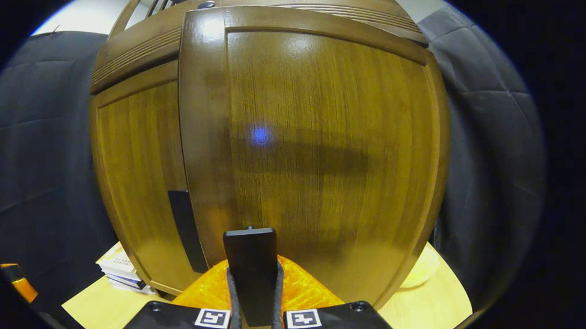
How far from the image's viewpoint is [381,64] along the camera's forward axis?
0.105 meters

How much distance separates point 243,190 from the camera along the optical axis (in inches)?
4.82

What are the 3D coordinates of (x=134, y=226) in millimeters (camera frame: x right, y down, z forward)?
(-178, 80, 154)

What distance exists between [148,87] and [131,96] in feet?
0.083

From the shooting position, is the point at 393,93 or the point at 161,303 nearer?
the point at 161,303

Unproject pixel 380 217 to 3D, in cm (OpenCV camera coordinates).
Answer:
(6.9, 4.4, 13.3)

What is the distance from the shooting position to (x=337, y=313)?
0.057 m

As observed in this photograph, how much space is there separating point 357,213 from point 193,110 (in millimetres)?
135

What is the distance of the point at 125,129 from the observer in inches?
5.02

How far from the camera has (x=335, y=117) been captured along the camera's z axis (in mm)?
115

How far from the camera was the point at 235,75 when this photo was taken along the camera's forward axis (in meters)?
0.106

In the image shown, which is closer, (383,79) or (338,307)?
(338,307)

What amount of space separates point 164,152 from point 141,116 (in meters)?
0.046

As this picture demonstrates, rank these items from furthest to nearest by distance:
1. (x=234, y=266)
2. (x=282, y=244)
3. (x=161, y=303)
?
(x=282, y=244) → (x=234, y=266) → (x=161, y=303)

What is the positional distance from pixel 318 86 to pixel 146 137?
0.141 metres

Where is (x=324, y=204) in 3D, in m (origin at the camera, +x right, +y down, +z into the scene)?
(0.022, 0.031, 0.128)

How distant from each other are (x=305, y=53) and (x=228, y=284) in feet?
0.534

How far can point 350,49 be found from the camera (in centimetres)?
10.3

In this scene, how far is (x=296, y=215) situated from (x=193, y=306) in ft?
0.306

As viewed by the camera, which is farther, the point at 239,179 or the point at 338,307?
the point at 239,179

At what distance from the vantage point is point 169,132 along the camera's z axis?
124 millimetres

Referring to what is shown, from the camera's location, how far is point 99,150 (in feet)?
0.443

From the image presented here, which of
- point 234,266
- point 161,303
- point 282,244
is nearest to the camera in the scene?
point 161,303
